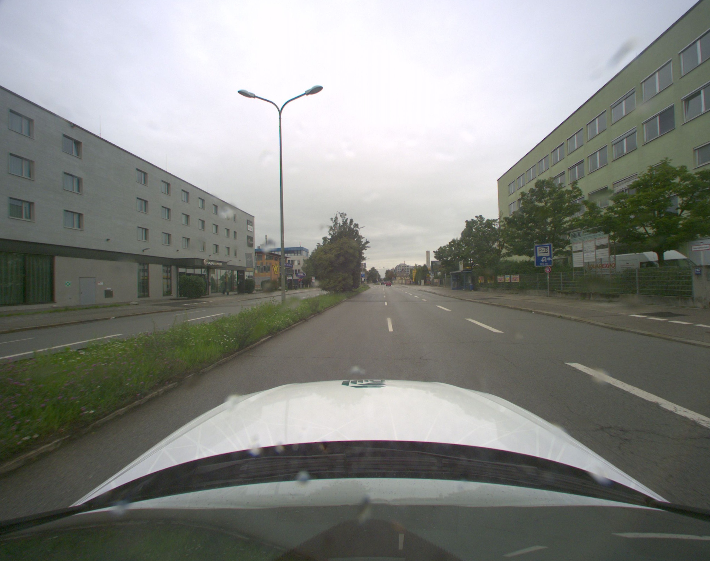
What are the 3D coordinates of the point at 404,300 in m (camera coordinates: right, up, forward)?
(3.75, -1.75, 22.40)

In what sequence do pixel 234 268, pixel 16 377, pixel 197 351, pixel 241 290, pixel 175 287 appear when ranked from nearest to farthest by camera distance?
pixel 16 377 → pixel 197 351 → pixel 175 287 → pixel 241 290 → pixel 234 268

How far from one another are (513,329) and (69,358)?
412 inches

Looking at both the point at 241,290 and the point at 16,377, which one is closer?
the point at 16,377

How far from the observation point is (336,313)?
13.2 m

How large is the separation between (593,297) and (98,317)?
1129 inches

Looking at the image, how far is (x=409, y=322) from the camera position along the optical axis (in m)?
9.96

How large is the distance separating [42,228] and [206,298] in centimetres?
1461

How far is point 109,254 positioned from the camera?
84.0ft

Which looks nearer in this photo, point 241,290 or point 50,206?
point 50,206

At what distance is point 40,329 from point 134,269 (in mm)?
18694

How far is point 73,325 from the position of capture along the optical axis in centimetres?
1336

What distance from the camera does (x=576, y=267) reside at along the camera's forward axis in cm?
1878

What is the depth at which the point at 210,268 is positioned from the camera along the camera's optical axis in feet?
132

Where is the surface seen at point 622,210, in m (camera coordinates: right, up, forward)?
(13.11, 3.37, 13.29)

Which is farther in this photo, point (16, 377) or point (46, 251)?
point (46, 251)

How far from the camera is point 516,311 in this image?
525 inches

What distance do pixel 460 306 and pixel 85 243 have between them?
31.6 m

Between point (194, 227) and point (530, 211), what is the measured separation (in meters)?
40.0

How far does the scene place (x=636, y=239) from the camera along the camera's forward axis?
42.8 feet

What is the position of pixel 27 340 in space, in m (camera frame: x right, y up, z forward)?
(-11.26, -2.07, 8.99)

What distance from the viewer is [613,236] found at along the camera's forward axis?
13.4 metres

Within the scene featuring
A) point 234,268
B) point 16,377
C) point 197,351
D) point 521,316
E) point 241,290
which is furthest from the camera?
point 234,268
